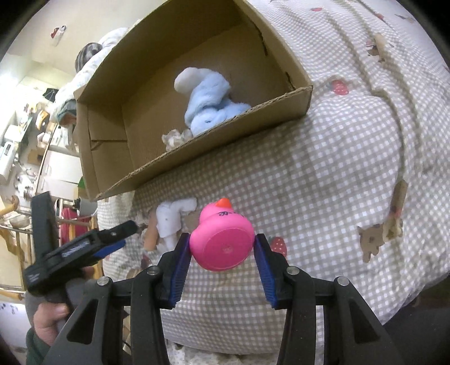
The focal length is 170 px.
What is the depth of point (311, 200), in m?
0.138
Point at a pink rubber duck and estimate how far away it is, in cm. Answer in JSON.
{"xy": [222, 241], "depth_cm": 10.1}
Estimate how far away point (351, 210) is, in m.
0.115
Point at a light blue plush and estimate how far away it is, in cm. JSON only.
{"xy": [208, 104], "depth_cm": 15.9}
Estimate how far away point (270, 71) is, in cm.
16.9
